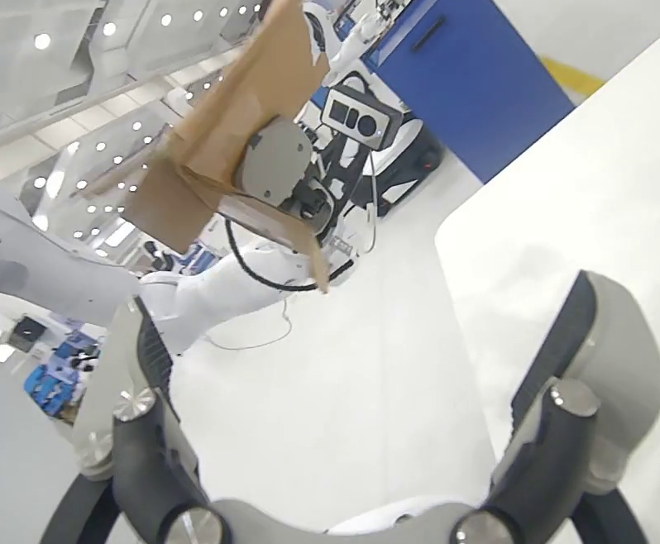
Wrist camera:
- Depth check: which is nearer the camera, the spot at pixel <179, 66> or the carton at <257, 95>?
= carton at <257, 95>
